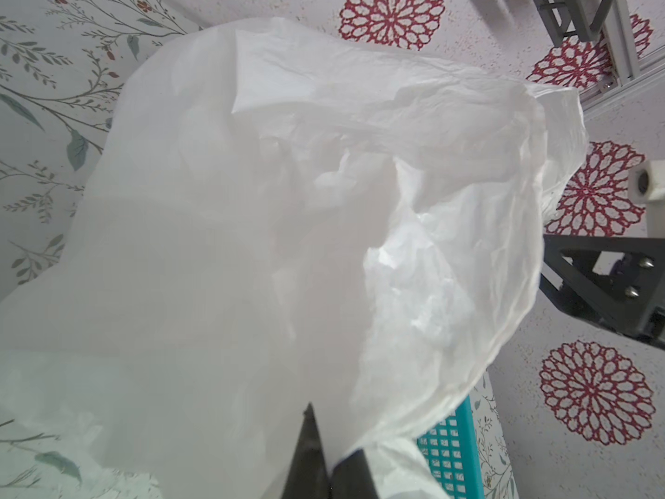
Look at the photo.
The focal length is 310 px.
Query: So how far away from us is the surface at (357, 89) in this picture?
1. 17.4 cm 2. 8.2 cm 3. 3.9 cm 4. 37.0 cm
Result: 1
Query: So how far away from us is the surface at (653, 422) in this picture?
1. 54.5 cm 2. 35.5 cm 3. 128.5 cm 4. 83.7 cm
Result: 1
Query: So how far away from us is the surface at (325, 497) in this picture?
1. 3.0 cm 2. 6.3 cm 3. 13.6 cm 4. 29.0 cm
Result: 2
